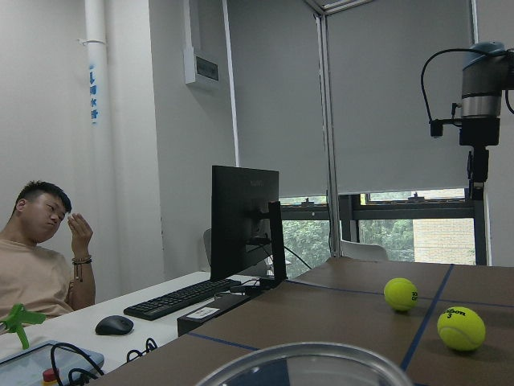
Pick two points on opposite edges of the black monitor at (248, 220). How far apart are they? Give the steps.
Physical span ≈ 31.3 cm
Edges: (248, 168), (248, 267)
Span in the image = 267 - 168 = 99 px
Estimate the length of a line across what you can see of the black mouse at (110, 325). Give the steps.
Physical span ≈ 9.8 cm
Edges: (97, 325), (132, 325)
Span in the image = 132 - 97 = 35 px
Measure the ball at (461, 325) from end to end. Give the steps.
Physical span ≈ 6.6 cm
Edges: (461, 306), (461, 350)
Span in the image = 350 - 306 = 44 px
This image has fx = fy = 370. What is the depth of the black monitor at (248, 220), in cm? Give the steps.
Depth = focal length · physical span / span in the image = 370 · 31.3 / 99 = 117.0 cm
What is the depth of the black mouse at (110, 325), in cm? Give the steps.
Depth = focal length · physical span / span in the image = 370 · 9.8 / 35 = 103.6 cm
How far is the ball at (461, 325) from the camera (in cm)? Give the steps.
Depth = focal length · physical span / span in the image = 370 · 6.6 / 44 = 55.5 cm
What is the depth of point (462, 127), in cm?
79.1
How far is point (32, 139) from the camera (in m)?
2.231
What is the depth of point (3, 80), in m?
2.110
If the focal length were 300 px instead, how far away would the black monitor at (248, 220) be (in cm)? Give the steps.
Depth = focal length · physical span / span in the image = 300 · 31.3 / 99 = 94.8 cm
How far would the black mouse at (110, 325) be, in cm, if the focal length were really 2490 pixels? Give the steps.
Depth = focal length · physical span / span in the image = 2490 · 9.8 / 35 = 697.2 cm
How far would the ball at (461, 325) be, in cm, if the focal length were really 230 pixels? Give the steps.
Depth = focal length · physical span / span in the image = 230 · 6.6 / 44 = 34.5 cm
